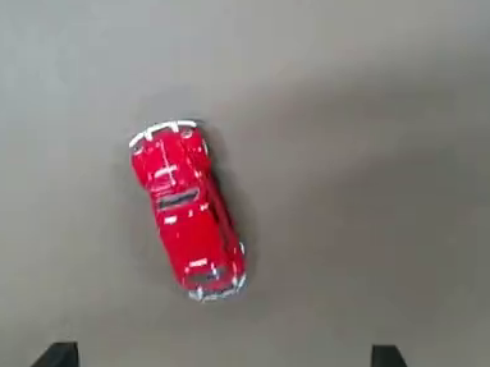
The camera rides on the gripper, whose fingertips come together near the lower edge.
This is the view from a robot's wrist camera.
Tool tip moves 30 cm along its heading. Still short of the red toy car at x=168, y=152 afterwards? Answer yes or no.
Answer:
no
Before approaching the red toy car, how far must I move horizontally and vertically to be lined up?
Answer:
left by 4.5 cm, then up by 5.5 cm
